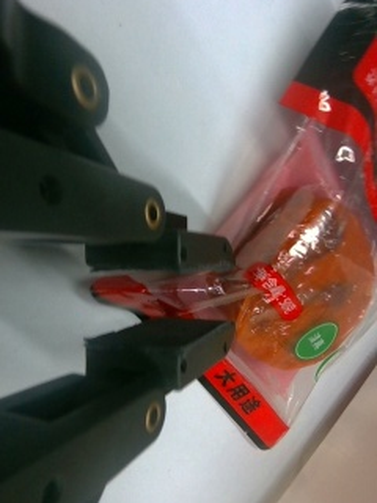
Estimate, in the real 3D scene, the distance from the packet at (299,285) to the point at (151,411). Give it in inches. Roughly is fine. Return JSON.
{"estimate_in": 2}
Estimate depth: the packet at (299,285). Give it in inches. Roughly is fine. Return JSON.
{"estimate_in": 4}
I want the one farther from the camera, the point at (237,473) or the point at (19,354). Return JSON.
{"estimate": "point at (237,473)"}
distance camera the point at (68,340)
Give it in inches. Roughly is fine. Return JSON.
{"estimate_in": 4}
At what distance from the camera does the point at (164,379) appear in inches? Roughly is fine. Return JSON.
{"estimate_in": 3}
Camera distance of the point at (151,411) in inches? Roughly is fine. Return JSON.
{"estimate_in": 3}
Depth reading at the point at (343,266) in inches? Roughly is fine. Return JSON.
{"estimate_in": 4}
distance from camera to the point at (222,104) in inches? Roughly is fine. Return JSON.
{"estimate_in": 4}
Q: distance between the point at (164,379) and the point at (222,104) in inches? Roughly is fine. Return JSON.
{"estimate_in": 3}
